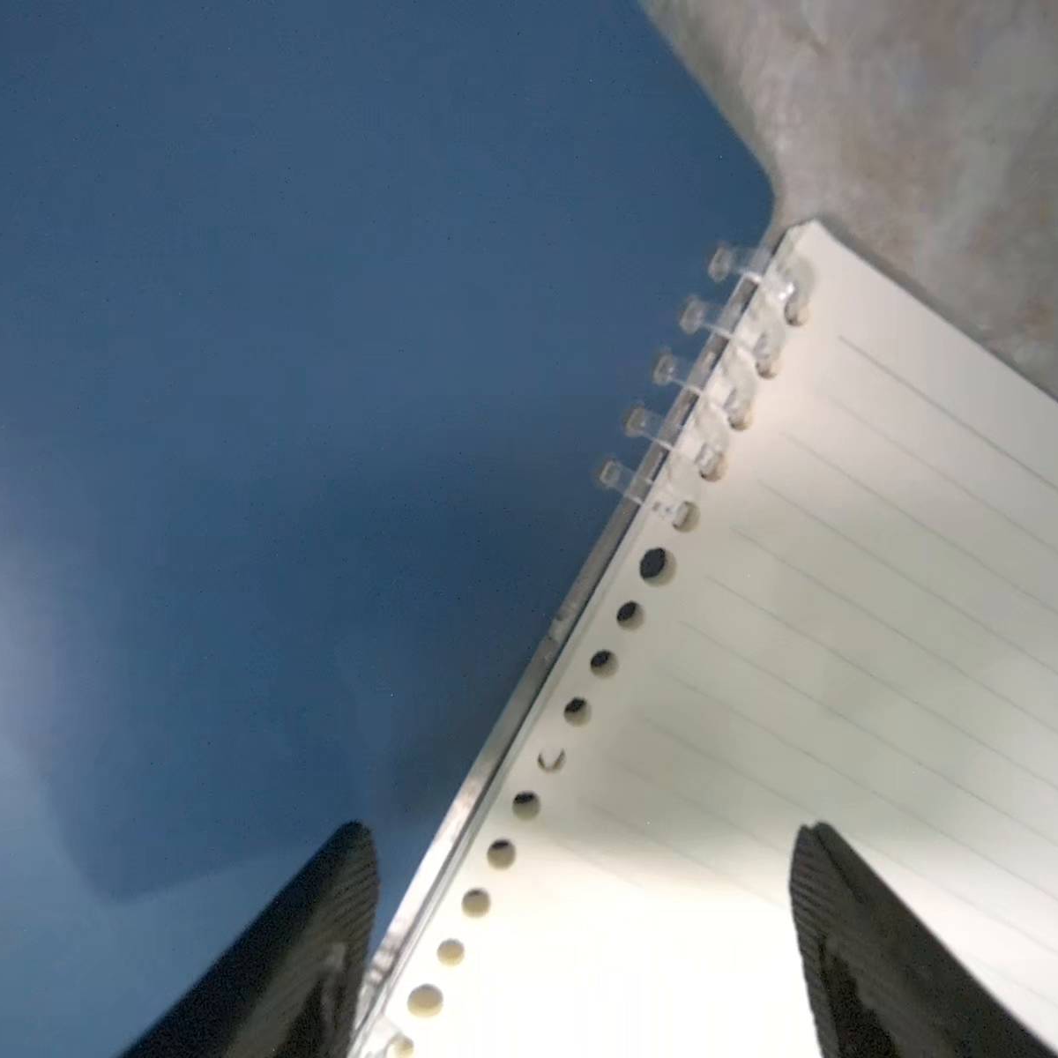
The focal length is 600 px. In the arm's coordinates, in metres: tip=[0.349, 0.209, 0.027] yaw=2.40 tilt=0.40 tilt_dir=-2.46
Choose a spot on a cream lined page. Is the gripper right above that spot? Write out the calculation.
Cream lined page: pixel (997, 642)
Going straight down, the gripper lands at: (567, 786)
Gap right in the image ≈ 0.088 m
Gap up in the image ≈ 0.027 m
Image right, in the arm's axes = (cos(yaw), sin(yaw)) = (cos(2.40), sin(2.40)) = (-0.737, 0.675)
Image up, in the arm's axes = (-sin(yaw), cos(yaw)) = (-0.675, -0.737)
Move = gap right × image right + gap up × image up = 0.088 × (-0.737, 0.675) + 0.027 × (-0.675, -0.737) = (-0.083, 0.040) m
New position = tip + move = (0.349, 0.209) + (-0.083, 0.040) = (0.266, 0.249) m
Distance to move = √((-0.083)² + 0.040²) = 0.092 m
Lined up (within 0.02 m)? 0.092 ≥ 0.02, so no
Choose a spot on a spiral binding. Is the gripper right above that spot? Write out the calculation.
Spiral binding: pixel (683, 393)
Going straight down, the gripper lands at: (567, 786)
Gap right in the image ≈ 0.019 m
Gap up in the image ≈ 0.072 m
Image right, in the arm's axes = (cos(yaw), sin(yaw)) = (cos(2.40), sin(2.40)) = (-0.737, 0.675)
Image up, in the arm's axes = (-sin(yaw), cos(yaw)) = (-0.675, -0.737)
Move = gap right × image right + gap up × image up = 0.019 × (-0.737, 0.675) + 0.072 × (-0.675, -0.737) = (-0.063, -0.040) m
New position = tip + move = (0.349, 0.209) + (-0.063, -0.040) = (0.286, 0.169) m
Distance to move = √((-0.063)² + (-0.040)²) = 0.075 m
Lined up (within 0.02 m)? 0.075 ≥ 0.02, so no
